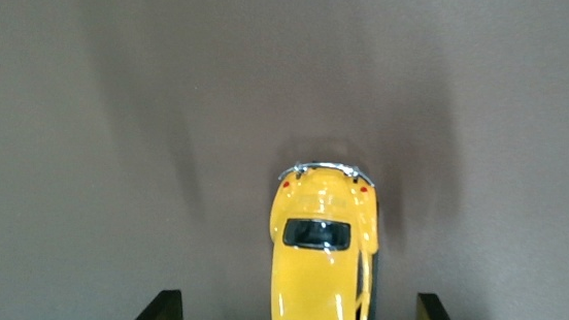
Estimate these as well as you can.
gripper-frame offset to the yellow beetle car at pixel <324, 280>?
It needs 0.9 cm to the right, 1.4 cm up and 1.1 cm back.
